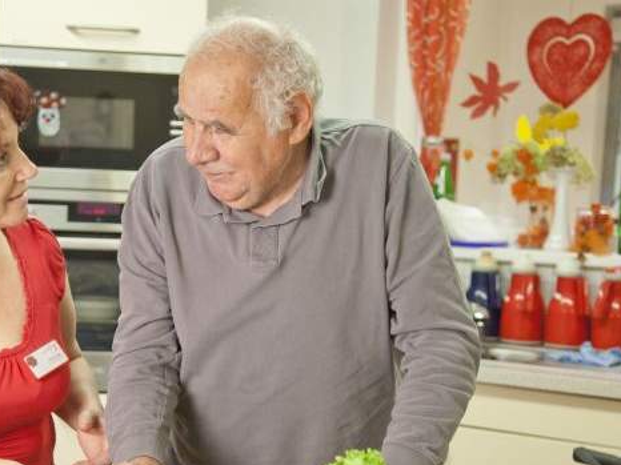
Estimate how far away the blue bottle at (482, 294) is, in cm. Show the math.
Edge pixels: (483, 251), (490, 338)
Physical size ≈ 28.6 cm
Size in pixels = √((490 - 483)² + (338 - 251)²) = 87 px
Focal length ≈ 1090 px
Depth = focal length × physical size / size in pixels = 1090 × 28.6 / 87 = 358.3 cm
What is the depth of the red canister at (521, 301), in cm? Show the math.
Edge pixels: (524, 259), (520, 343)
Physical size ≈ 27.4 cm
Size in pixels = √((524 - 520)² + (343 - 259)²) = 84 px
Depth = focal length × physical size / size in pixels = 1090 × 27.4 / 84 = 355.5 cm
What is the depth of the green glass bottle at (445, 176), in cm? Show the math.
Edge pixels: (448, 153), (444, 199)
Physical size ≈ 16.3 cm
Size in pixels = √((448 - 444)² + (199 - 153)²) = 46 px
Depth = focal length × physical size / size in pixels = 1090 × 16.3 / 46 = 386.2 cm
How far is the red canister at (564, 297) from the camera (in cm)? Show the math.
Edge pixels: (567, 258), (566, 347)
Physical size ≈ 28.1 cm
Size in pixels = √((567 - 566)² + (347 - 258)²) = 89 px
Depth = focal length × physical size / size in pixels = 1090 × 28.1 / 89 = 344.1 cm
